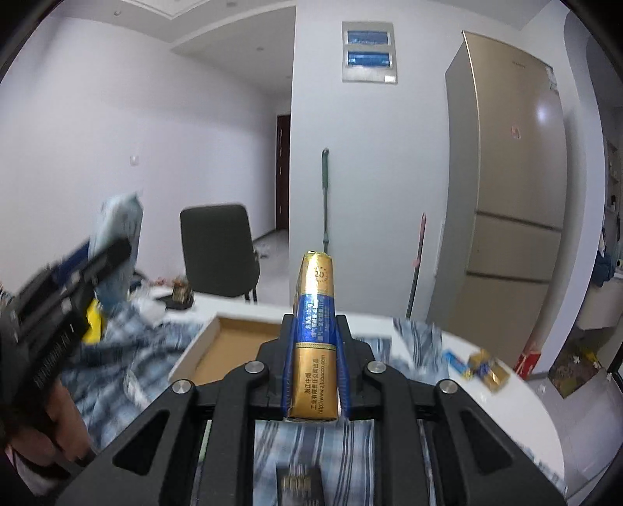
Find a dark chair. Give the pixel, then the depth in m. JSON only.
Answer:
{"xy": [218, 249], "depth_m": 1.143}

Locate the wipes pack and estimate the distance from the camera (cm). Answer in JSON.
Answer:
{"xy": [117, 225], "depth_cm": 12.0}

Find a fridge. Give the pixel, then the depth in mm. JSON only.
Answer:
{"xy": [510, 187], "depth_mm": 663}

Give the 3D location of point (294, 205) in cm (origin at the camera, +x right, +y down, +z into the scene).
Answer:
(-9.7, -34.1, 146.6)

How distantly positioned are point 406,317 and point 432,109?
1196 millimetres

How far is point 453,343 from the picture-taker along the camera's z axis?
0.412 metres

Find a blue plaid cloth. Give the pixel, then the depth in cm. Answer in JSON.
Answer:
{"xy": [128, 342], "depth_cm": 30.7}

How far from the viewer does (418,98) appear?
3.437ft

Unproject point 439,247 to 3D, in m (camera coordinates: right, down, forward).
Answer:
(0.779, -0.076, 1.293)

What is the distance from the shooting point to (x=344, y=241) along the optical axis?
1452mm

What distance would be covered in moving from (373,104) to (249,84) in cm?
266.6

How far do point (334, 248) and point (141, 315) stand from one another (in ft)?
3.966

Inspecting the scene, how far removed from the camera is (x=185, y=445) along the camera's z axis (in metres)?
0.043

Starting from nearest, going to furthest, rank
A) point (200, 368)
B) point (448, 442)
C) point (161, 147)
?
point (448, 442) → point (200, 368) → point (161, 147)

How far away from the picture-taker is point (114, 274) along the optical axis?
12.0cm

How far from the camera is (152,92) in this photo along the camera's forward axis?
53.24 inches

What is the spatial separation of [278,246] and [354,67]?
2935mm

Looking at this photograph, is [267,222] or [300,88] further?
[267,222]

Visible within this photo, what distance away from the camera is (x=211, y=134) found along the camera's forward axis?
230.6 cm

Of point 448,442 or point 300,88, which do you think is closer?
point 448,442

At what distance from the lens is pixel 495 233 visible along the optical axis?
74.2cm

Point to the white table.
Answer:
(518, 408)
